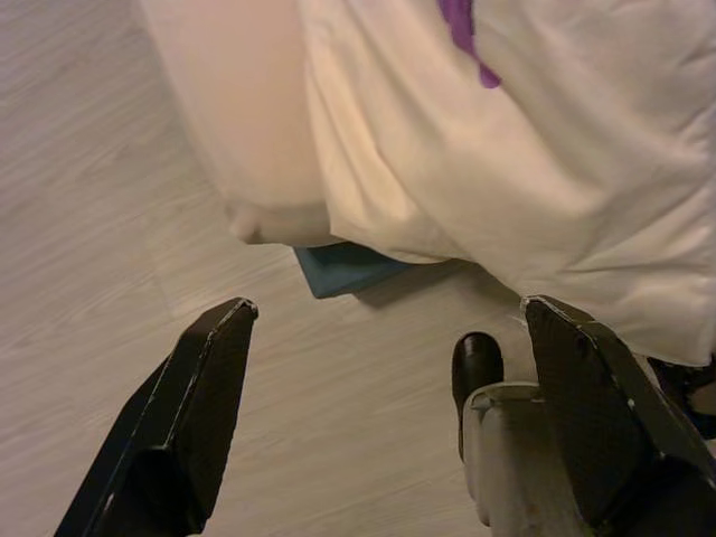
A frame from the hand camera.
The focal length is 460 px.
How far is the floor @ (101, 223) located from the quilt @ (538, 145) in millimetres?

Around 892 millimeters.

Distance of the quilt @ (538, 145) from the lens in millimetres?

Around 159 millimeters.

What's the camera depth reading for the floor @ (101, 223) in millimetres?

Around 845 millimeters.

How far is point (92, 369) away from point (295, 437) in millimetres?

Around 425 millimeters.

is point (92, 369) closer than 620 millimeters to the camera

No.

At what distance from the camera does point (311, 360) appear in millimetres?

Around 733 millimeters.

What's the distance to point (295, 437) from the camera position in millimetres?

Around 737 millimeters.

